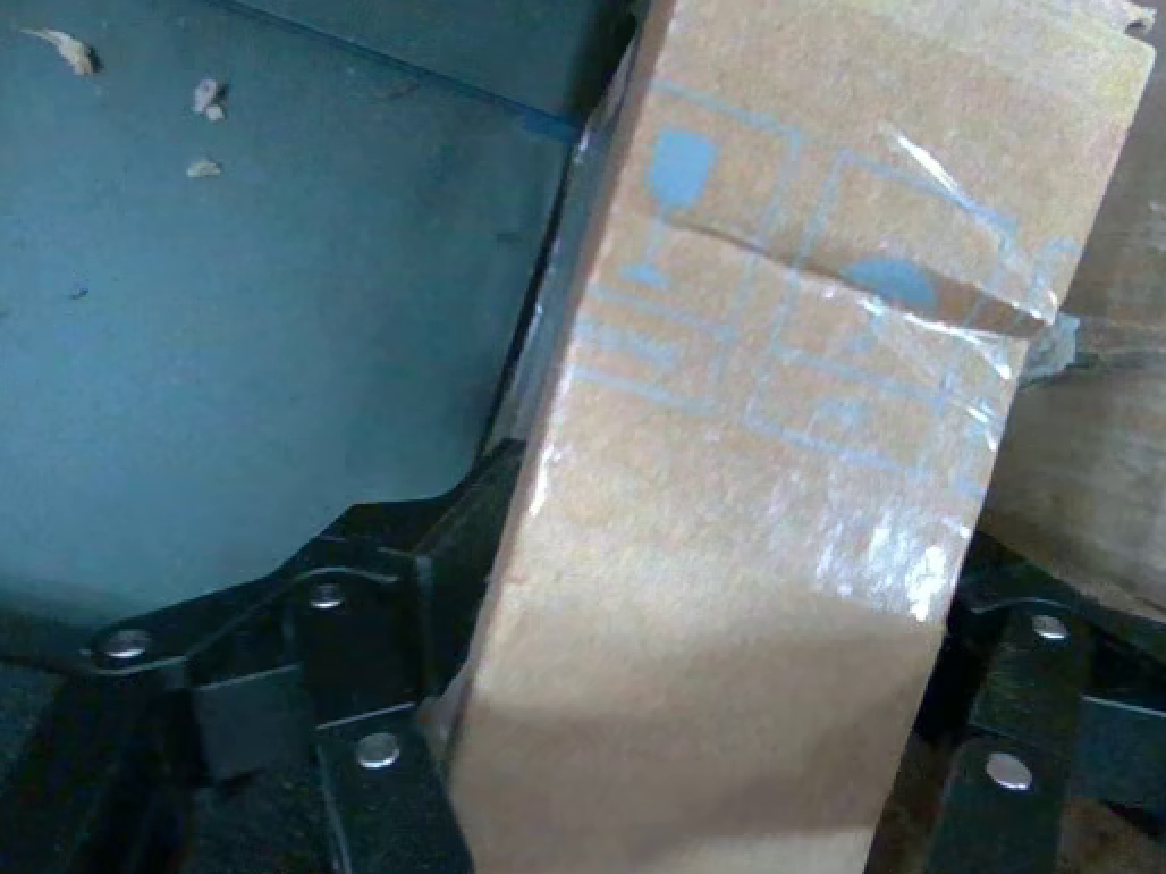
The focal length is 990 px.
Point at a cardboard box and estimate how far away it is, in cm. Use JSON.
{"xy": [883, 82], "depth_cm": 10.9}
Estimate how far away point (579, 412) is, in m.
0.11
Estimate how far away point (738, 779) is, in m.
0.12
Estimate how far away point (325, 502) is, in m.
0.25
